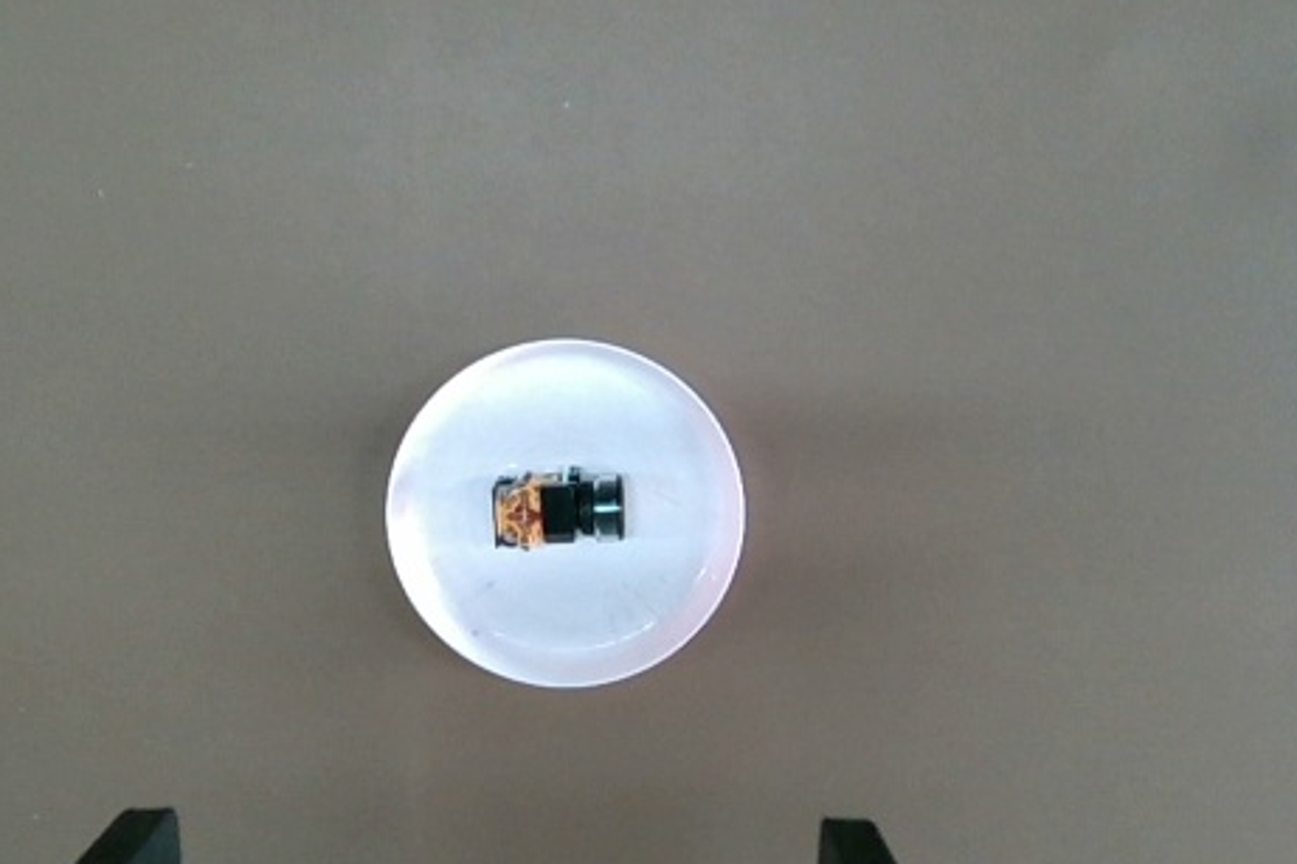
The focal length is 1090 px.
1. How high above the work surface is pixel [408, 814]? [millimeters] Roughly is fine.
0
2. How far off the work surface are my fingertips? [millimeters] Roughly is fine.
417
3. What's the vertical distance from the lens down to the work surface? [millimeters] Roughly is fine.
569
